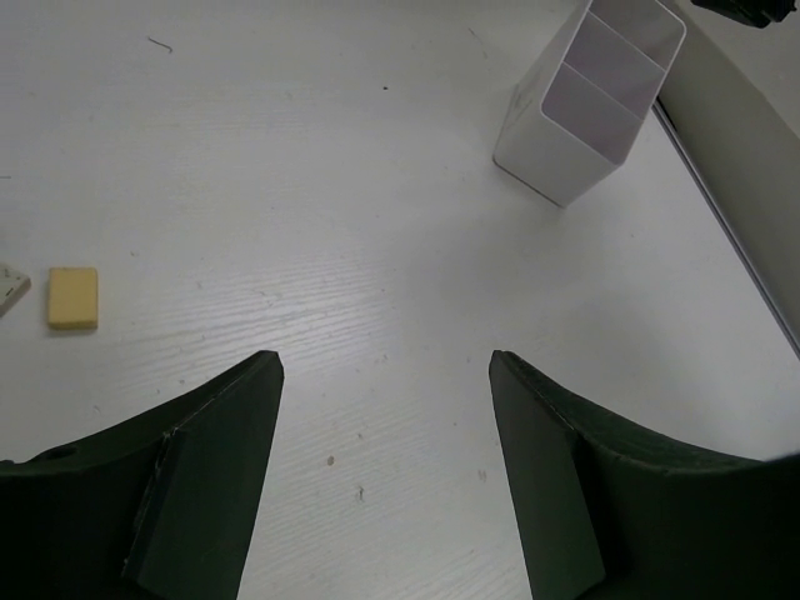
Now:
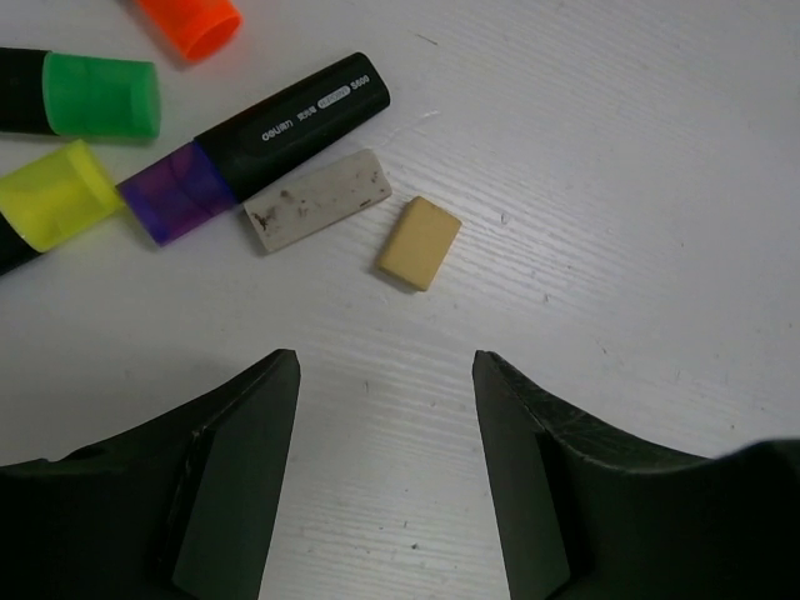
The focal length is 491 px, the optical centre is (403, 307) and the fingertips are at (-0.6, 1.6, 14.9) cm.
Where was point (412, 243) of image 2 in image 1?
[65, 298]
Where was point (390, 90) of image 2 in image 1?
out of view
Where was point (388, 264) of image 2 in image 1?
[54, 319]
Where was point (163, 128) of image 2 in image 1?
out of view
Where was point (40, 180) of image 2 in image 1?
out of view
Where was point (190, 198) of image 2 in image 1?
out of view
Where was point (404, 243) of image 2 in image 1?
[58, 300]
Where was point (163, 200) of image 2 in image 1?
out of view
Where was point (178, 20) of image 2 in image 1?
out of view
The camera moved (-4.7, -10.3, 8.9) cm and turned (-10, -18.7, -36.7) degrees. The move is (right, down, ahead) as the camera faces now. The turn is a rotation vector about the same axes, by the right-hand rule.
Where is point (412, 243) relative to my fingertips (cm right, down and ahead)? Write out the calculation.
In image 1: (65, 298)
Lens distortion: small
With the camera's turn undone = (65, 298) rotated by (10, 18.7, 36.7) degrees = (333, 86)
Disparity in y = 86 - 243 = -157 px
Pixels from centre = 86 - 307 = -221 px
Depth = (focal length * move down - pixels from centre * move ahead) / disparity = (491 * (-10.3) - (-221) * 8.9) / (-157) = (-5057.3 - (-1966.9)) / (-157) = -3090.4 / (-157) = 19.7 cm
Right of the camera = (x - centre x) * depth / focal length = (412 - 403) * 19.7 / 491 = 0.4 cm
Down from the camera = (y - centre y) * depth / focal length = (243 - 307) * 19.7 / 491 = -2.6 cm
Offset = (right, down, depth) - fingertips = (0.4, -2.6, 19.7) - (-0.6, 1.6, 14.9) = (1.0, -4.2, 4.8) cm
Between the fingers? no
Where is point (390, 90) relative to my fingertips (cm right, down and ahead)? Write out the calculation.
In image 1: out of view, so can't triangulate
Depth ~ 20.1 cm
Right of the camera = (x - centre x) * depth / focal length = (390 - 403) * 20.1 / 491 = -0.5 cm
Down from the camera = (y - centre y) * depth / focal length = (90 - 307) * 20.1 / 491 = -8.9 cm
Offset = (right, down, depth) - fingertips = (-0.5, -8.9, 20.1) - (-0.6, 1.6, 14.9) = (0.1, -10.5, 5.2) cm
Between the fingers? no
